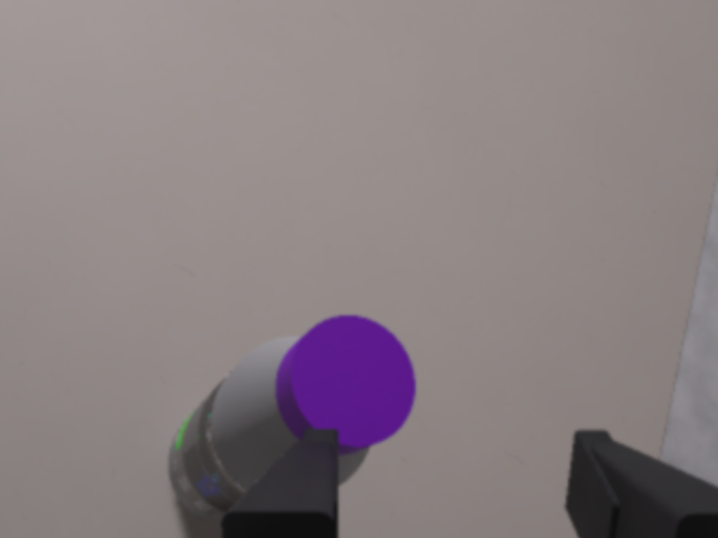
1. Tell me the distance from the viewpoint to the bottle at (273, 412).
Depth: 0.184 metres.
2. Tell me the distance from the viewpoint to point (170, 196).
Depth: 0.320 metres.
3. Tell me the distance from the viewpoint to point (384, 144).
Depth: 0.371 metres.
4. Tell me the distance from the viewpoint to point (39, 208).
Depth: 0.298 metres.
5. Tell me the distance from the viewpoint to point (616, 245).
Depth: 0.402 metres.
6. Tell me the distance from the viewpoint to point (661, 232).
Depth: 0.417 metres.
